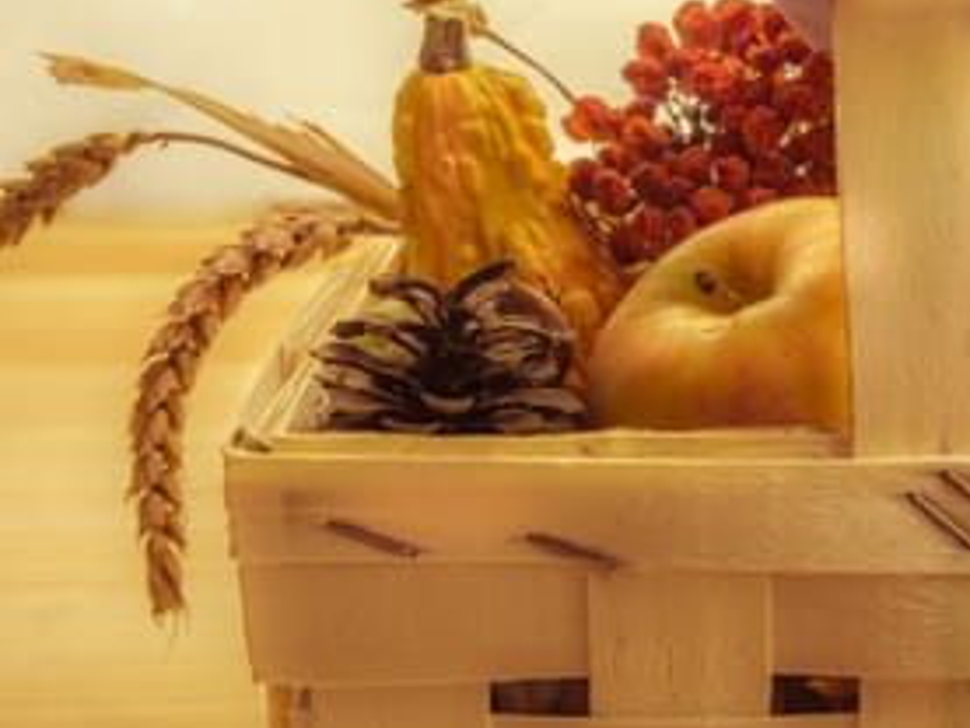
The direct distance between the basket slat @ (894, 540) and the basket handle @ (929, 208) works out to 5 centimeters.
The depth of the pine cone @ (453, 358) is 50 centimeters.
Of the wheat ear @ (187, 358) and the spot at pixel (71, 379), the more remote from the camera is the spot at pixel (71, 379).
